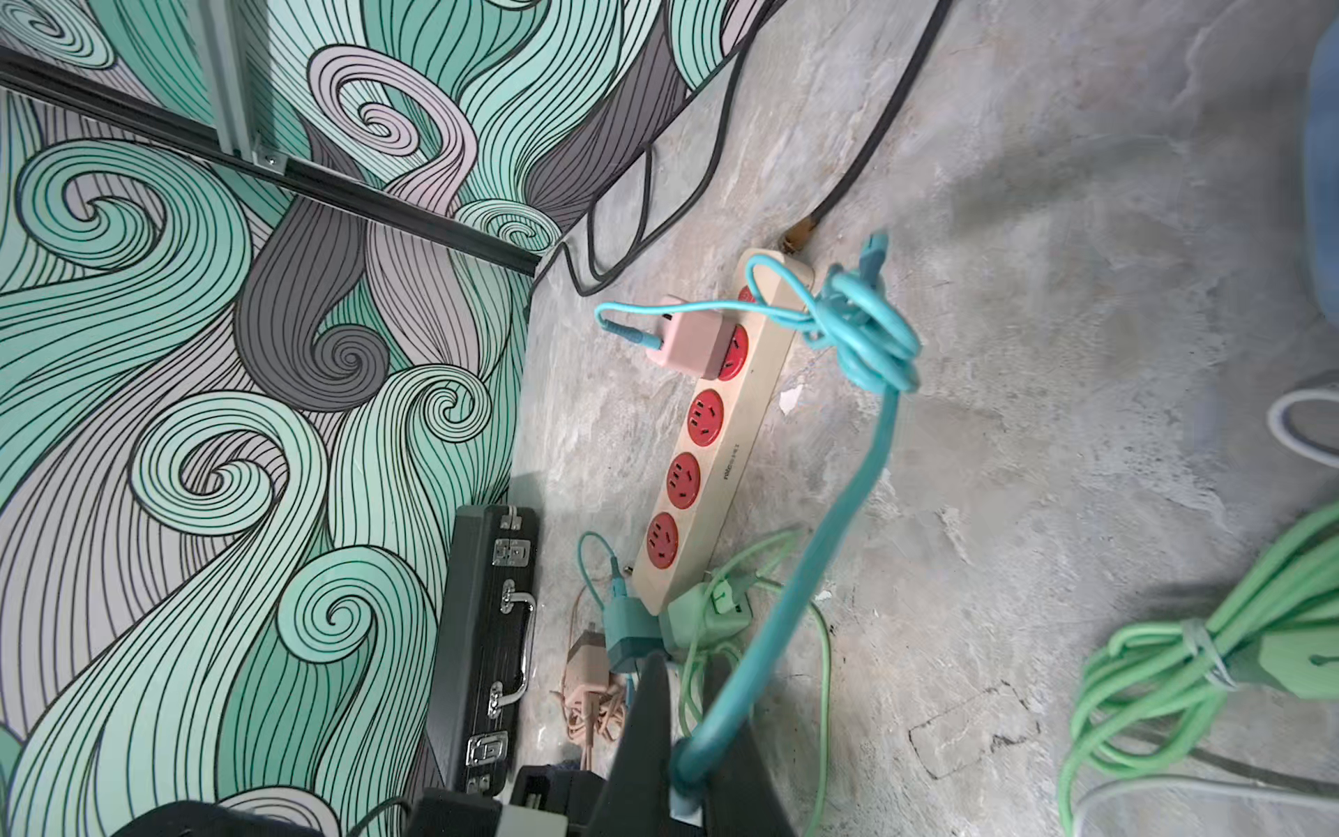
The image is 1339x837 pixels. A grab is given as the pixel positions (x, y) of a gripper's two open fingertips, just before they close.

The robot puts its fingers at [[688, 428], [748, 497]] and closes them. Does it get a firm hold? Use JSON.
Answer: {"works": true}

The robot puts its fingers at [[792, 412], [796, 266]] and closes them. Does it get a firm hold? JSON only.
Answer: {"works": false, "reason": "off_balance"}

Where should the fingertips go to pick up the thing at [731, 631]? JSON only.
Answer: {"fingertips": [[666, 408], [679, 275]]}

